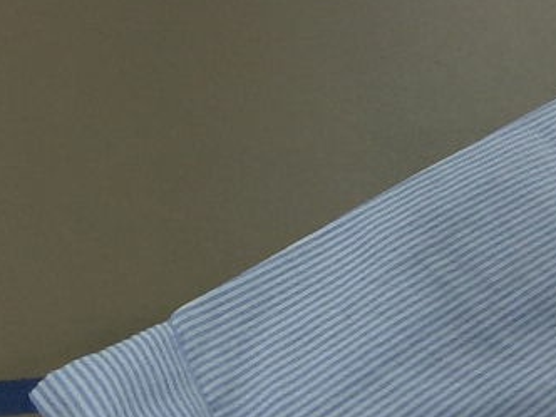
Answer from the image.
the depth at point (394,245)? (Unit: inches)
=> 10.0 inches
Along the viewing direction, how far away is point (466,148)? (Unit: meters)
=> 0.290 meters
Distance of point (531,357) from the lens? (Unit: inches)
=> 9.5 inches
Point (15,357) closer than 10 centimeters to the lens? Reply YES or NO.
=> NO
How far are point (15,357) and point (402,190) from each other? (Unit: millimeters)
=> 138 millimeters
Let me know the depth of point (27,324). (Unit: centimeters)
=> 21.7 centimeters
